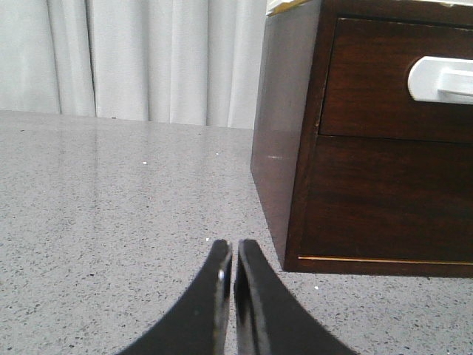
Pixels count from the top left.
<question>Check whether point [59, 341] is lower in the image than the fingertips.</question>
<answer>Yes</answer>
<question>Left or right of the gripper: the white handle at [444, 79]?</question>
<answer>Right</answer>
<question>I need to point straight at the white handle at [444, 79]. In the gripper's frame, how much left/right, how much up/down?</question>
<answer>Right by 14.4 cm, then up by 3.7 cm</answer>
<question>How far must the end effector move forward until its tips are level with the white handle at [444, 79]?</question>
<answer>15.5 cm</answer>
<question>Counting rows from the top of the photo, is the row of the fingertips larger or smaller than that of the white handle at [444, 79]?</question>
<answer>Larger</answer>
